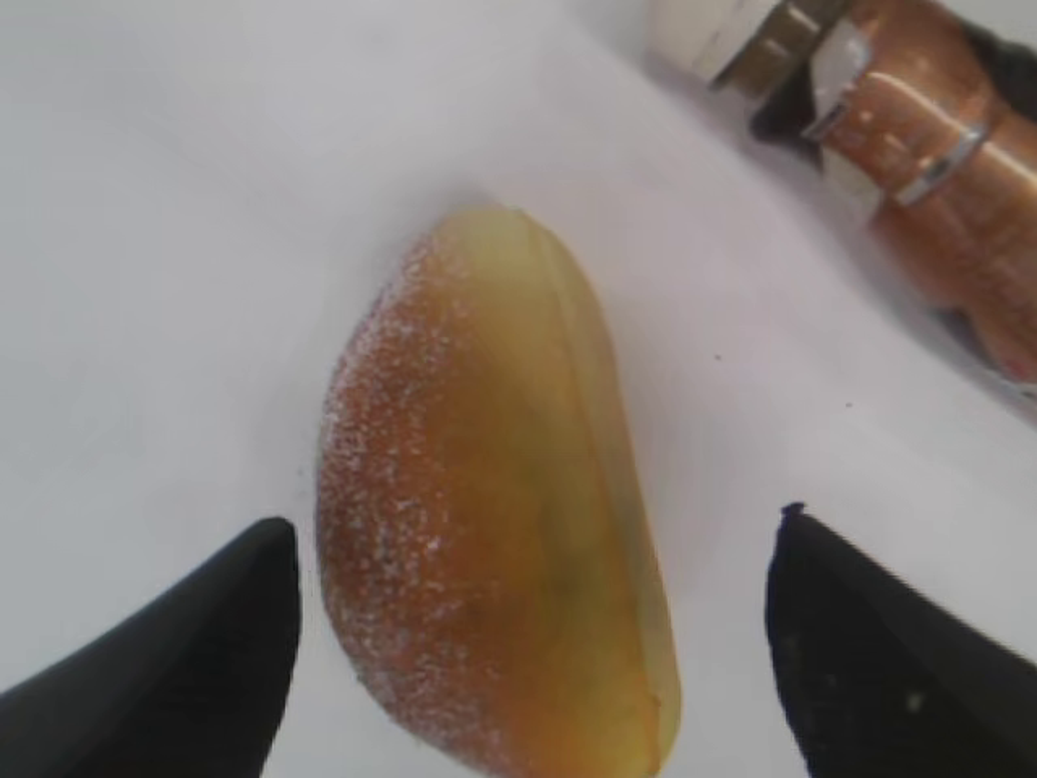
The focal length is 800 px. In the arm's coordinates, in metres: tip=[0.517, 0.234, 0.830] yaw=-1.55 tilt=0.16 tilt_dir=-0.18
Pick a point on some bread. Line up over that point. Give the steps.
Bread: pixel (495, 517)
Going straight down, the gripper lands at: (531, 550)
Error right in the picture ≈ -0.006 m
Error up in the picture ≈ 0.005 m
Picture right, in the arm's axes = (cos(yaw), sin(yaw)) = (cos(-1.55), sin(-1.55)) = (0.021, -1.000)
Picture up, in the arm's axes = (-sin(yaw), cos(yaw)) = (1.000, 0.021)
Move = error right × picture right + error up × picture up = -0.006 × (0.021, -1.000) + 0.005 × (1.000, 0.021) = (0.005, 0.006) m
Target = tip + move = (0.517, 0.234) + (0.005, 0.006) = (0.522, 0.240) m
Distance to move = √(0.005² + 0.006²) = 0.008 m
Lined up before the move (within 0.02 m)? 0.008 < 0.02, so yes
